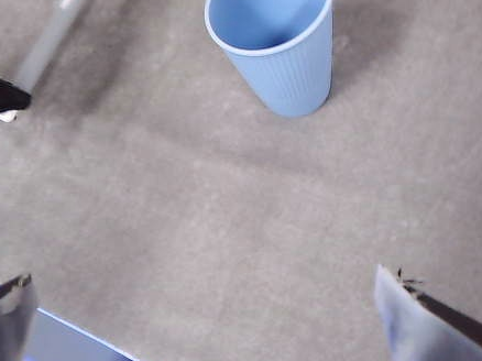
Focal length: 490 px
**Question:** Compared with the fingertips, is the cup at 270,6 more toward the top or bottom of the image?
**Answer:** Top

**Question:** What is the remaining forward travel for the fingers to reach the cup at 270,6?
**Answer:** 27.4cm

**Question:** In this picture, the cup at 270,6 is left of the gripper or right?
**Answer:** Right

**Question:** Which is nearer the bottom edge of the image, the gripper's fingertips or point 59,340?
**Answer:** Point 59,340

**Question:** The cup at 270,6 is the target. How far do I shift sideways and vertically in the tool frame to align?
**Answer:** 4.4cm right; 6.8cm up

